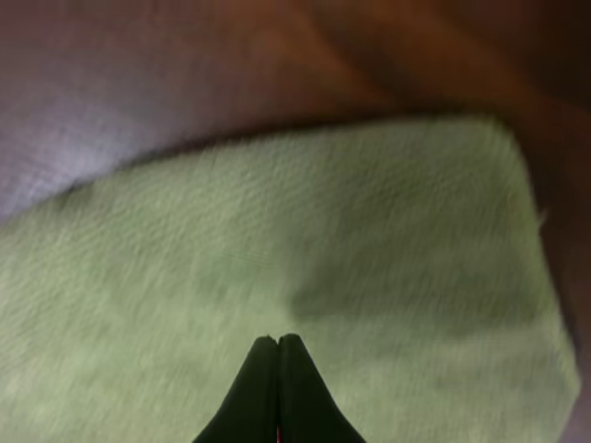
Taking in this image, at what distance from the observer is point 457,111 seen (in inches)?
3.85

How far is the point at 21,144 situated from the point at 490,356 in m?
0.14

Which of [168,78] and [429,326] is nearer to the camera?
[168,78]

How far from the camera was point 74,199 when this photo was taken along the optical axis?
0.10 meters

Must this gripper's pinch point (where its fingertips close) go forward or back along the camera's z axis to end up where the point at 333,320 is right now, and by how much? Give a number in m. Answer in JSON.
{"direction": "forward", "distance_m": 0.021}

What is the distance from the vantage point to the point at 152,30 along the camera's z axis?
0.296 ft

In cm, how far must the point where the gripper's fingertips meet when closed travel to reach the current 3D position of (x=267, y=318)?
2.1

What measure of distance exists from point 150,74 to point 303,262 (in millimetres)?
61

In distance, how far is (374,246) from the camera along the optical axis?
108 mm

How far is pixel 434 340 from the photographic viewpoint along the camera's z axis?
119mm

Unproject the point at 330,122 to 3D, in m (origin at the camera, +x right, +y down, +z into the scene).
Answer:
(0.008, -0.024, 0.098)

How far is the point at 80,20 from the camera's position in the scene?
0.292ft

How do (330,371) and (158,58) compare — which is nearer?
(158,58)

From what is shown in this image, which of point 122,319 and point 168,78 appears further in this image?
point 122,319

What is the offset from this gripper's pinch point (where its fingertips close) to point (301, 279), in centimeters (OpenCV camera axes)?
(0.7, -1.8, 1.7)

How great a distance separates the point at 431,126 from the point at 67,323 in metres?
0.12

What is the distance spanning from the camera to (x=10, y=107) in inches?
3.73

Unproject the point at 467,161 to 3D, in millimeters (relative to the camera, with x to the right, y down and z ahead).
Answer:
(43, -15, 102)

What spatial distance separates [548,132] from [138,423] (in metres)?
0.15

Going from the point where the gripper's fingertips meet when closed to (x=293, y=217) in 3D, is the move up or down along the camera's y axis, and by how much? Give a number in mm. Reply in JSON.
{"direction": "up", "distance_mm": 36}

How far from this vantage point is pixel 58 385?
0.12 metres

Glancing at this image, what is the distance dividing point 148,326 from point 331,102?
0.265 ft

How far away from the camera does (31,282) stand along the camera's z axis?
11.0cm

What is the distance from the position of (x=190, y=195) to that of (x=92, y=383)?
71 millimetres

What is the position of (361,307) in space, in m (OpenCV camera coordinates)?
(0.018, 0.024, 0.114)
